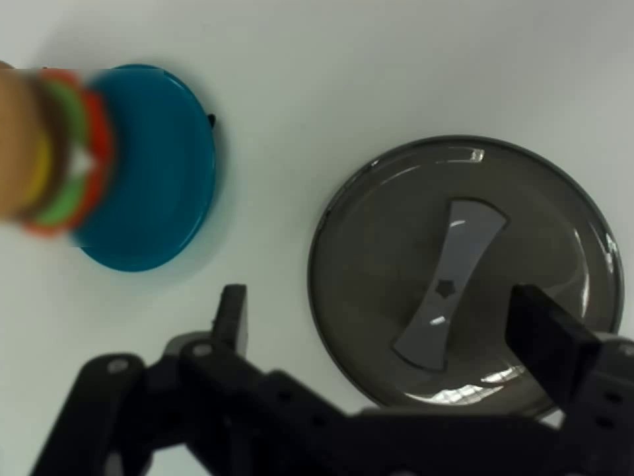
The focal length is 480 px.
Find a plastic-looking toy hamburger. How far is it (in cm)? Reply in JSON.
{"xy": [22, 131], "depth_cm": 18.9}
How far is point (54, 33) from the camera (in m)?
0.263
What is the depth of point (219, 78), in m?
0.227
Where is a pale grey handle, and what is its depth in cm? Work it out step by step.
Location: (477, 222)
Edge pixels: (413, 364), (482, 202)
Apparent size = sqrt((482 - 413)**2 + (364 - 202)**2) = 176 px
True size ~ 6.9 cm
Distance from the camera = focal length * true size / apparent size = 480 * 6.9 / 176 = 18.8 cm
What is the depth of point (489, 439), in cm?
8.9
